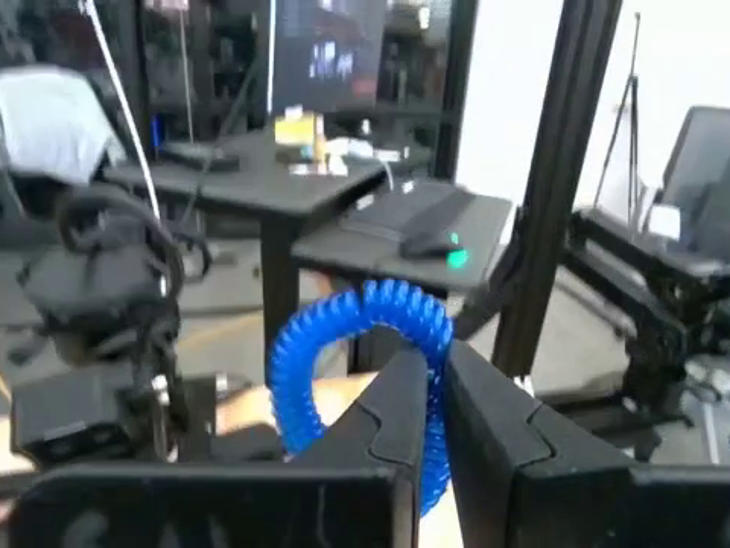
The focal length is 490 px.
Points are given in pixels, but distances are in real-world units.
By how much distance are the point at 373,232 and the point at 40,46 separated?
280.5 centimetres

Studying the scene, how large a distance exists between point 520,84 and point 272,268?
8.377 ft

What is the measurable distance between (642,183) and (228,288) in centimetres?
208.6

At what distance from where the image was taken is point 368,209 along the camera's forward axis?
106.0 cm

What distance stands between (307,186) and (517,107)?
7.929 feet

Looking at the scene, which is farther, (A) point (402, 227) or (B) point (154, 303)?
(A) point (402, 227)

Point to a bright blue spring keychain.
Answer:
[353,329]

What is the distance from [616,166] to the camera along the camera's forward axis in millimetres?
3206

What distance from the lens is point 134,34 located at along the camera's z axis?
36.57 inches

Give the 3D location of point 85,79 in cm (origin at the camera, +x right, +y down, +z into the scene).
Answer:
(-142.9, -99.5, 258.7)

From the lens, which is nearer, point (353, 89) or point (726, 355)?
point (726, 355)

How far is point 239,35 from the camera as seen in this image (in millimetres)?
3108

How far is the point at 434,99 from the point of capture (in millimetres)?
3234

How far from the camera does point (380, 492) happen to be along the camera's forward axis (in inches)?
1.35

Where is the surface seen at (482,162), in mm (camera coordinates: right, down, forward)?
(772, -730, 3186)

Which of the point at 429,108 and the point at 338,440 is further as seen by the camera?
the point at 429,108

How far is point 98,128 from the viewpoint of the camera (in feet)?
8.542

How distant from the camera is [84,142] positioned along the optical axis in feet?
8.384
